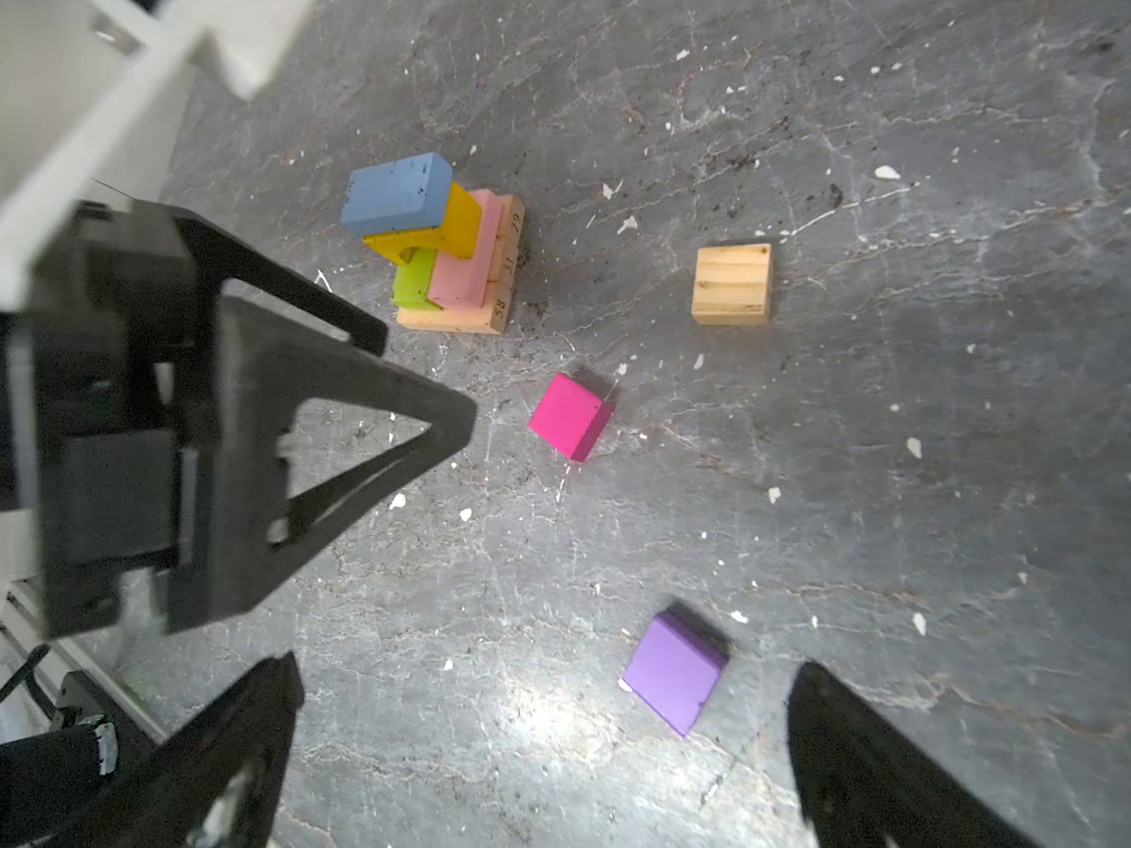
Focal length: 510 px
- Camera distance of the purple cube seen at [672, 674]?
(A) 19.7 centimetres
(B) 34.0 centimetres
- A
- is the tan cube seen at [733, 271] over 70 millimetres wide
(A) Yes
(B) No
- B
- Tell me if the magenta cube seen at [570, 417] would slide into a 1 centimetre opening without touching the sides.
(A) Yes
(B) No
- B
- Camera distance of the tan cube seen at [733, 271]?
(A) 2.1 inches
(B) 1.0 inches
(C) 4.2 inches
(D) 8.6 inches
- D
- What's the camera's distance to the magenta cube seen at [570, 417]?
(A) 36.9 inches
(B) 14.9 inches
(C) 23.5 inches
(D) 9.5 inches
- D
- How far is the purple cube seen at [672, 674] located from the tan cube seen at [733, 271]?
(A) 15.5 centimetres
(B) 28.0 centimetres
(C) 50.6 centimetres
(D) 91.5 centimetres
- A
